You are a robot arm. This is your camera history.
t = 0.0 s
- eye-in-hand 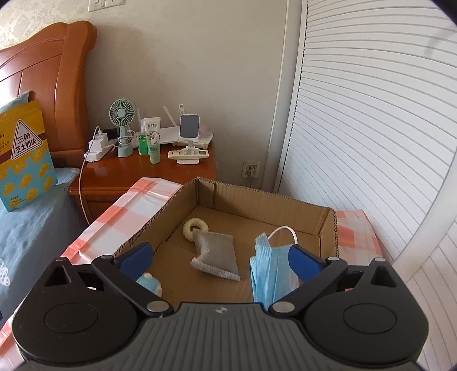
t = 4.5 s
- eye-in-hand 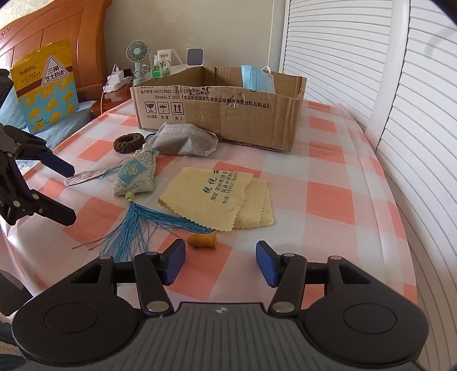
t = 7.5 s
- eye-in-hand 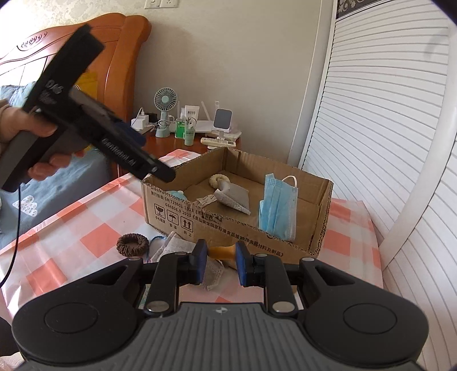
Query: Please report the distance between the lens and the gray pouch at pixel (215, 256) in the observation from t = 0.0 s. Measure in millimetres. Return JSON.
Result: {"answer_mm": 278}
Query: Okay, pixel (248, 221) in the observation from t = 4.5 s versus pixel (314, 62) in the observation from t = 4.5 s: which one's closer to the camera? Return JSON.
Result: {"answer": "pixel (248, 221) in the observation from t = 4.5 s"}
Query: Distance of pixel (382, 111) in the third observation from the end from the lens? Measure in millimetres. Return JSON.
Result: {"answer_mm": 346}
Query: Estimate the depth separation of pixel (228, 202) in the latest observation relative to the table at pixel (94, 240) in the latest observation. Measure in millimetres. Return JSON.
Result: {"answer_mm": 70}
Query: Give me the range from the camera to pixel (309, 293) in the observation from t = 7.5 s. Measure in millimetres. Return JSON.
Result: {"answer_mm": 70}
